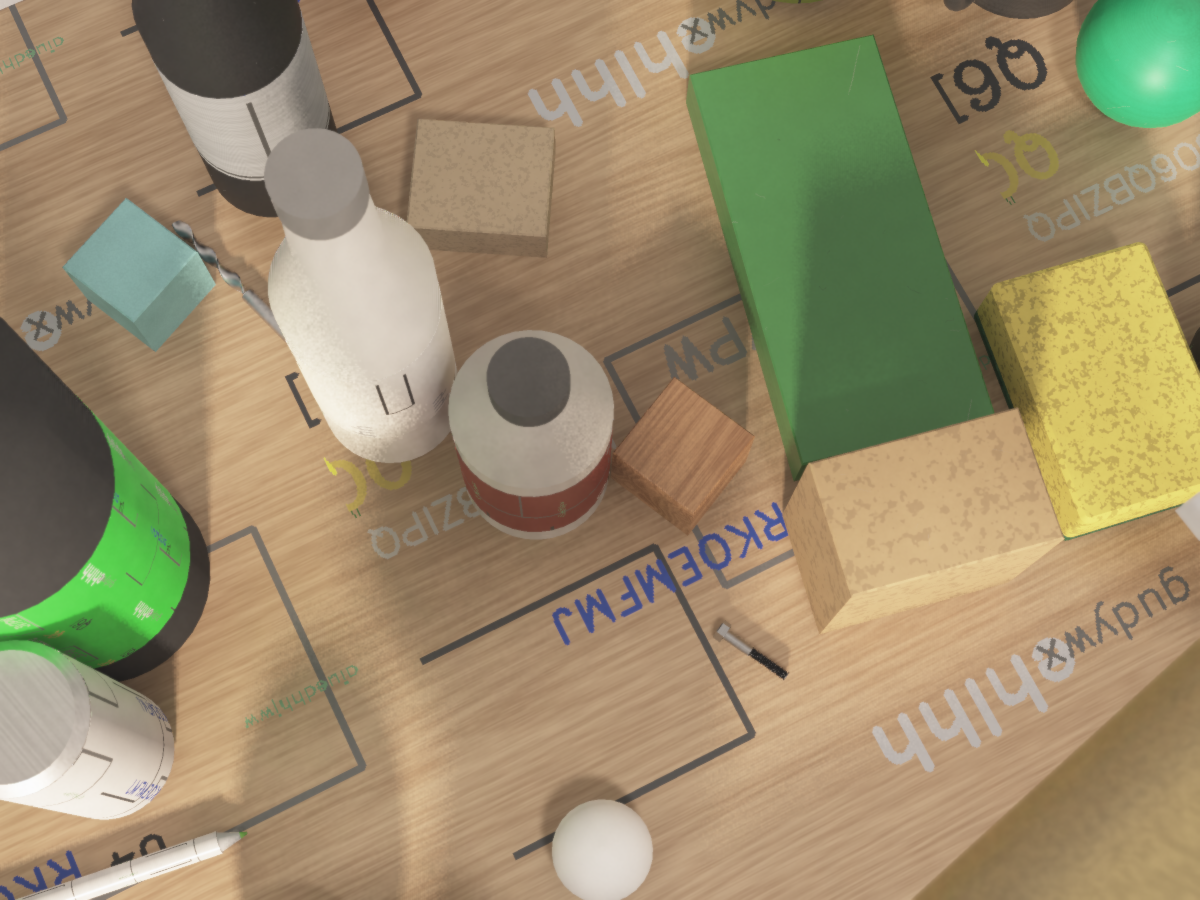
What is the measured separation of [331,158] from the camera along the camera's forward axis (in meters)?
0.523

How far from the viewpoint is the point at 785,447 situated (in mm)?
737

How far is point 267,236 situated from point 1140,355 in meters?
0.380

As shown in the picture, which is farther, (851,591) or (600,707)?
(600,707)

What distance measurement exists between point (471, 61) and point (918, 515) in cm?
30.6

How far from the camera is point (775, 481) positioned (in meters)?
0.737

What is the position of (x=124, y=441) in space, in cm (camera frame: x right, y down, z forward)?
(-20.4, -0.4, 73.8)

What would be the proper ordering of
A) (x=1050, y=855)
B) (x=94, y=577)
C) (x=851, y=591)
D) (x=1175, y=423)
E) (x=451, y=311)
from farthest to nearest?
(x=451, y=311)
(x=1175, y=423)
(x=851, y=591)
(x=94, y=577)
(x=1050, y=855)

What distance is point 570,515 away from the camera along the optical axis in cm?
70.1

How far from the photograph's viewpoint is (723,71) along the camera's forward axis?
2.481 feet

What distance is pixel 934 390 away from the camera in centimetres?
71.9

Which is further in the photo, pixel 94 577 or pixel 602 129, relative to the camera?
pixel 602 129

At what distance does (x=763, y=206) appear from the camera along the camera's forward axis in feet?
2.426

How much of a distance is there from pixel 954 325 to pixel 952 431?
0.089 m

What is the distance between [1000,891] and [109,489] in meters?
0.376

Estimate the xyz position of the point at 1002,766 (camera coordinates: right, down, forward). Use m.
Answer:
(0.166, 0.130, 0.706)

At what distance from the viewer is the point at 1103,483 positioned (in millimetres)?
701
